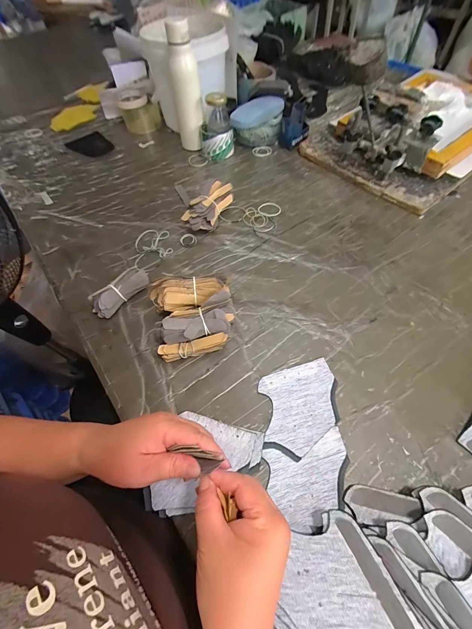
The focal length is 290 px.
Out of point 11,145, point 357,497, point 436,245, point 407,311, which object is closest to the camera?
point 357,497

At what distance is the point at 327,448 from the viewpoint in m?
0.35

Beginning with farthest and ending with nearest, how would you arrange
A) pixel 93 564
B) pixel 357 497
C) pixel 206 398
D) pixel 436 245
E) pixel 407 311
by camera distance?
pixel 436 245, pixel 407 311, pixel 206 398, pixel 357 497, pixel 93 564

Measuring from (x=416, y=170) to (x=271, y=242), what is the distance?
1.156 ft

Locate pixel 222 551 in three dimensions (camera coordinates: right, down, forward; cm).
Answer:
(-1.0, 17.1, 20.6)

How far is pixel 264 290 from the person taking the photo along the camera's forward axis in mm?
493

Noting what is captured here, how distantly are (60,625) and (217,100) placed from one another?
0.83 m

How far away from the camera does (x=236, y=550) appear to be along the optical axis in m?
0.21

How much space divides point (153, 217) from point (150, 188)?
108mm

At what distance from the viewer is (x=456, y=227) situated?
0.55 m

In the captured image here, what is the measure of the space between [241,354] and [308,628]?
284 millimetres

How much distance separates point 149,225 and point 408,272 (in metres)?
0.50

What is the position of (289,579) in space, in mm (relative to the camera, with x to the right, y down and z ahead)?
(51, 253, 272)

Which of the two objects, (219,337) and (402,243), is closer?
(219,337)

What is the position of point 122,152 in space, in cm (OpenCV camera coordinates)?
(-30.1, -43.1, 76.2)

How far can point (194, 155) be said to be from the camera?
2.427 feet

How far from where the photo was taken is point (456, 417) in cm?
36.2

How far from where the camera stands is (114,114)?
2.755ft

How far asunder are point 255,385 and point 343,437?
12.6 centimetres

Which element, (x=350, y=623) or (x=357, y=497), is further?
(x=357, y=497)

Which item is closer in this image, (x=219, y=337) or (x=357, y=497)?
(x=357, y=497)

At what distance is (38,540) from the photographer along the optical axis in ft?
0.66

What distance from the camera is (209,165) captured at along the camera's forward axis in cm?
72.3
